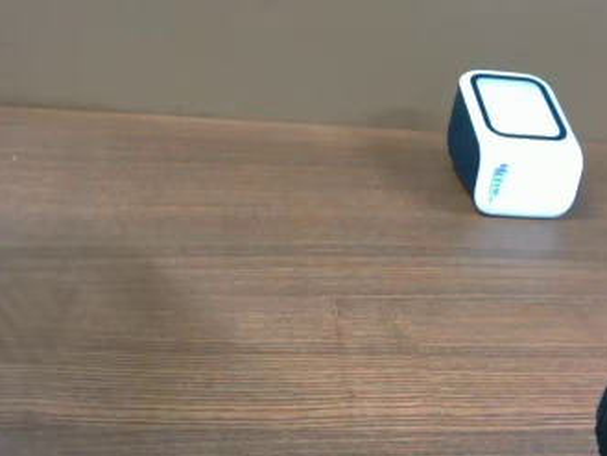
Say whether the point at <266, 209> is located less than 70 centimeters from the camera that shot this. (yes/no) Yes.
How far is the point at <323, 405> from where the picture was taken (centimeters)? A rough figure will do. 32 centimeters or so.
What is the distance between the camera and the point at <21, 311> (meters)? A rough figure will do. Looks like 0.36 meters.
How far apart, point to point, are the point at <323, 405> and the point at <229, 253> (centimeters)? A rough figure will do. 14 centimeters or so.
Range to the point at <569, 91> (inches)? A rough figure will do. It's 25 inches away.
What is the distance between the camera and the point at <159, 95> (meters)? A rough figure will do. Around 0.61 meters.
